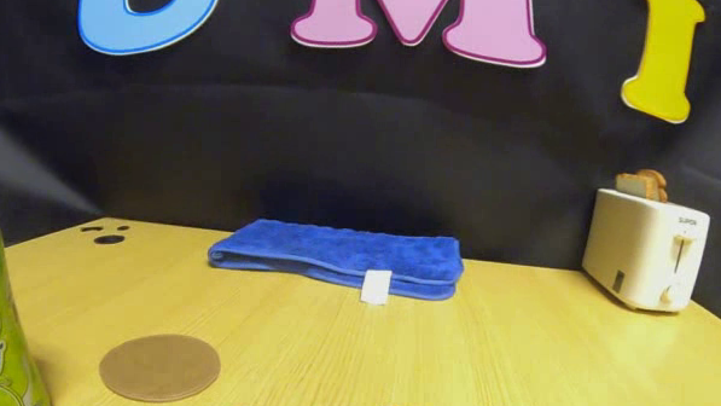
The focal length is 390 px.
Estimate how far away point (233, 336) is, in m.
0.354
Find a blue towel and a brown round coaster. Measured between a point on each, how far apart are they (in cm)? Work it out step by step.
Blue towel: at (331, 254), depth ≈ 58.2 cm
Brown round coaster: at (164, 366), depth ≈ 28.1 cm
Offset across the image ≈ 17.2 cm
Depth offset = 58.2 − 28.1 = 30.1 cm
Total distance = √(offset across the image² + depth offset²) = √(17.2² + 30.1²) = 34.7 cm
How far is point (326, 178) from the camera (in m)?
0.624
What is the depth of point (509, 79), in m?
0.481
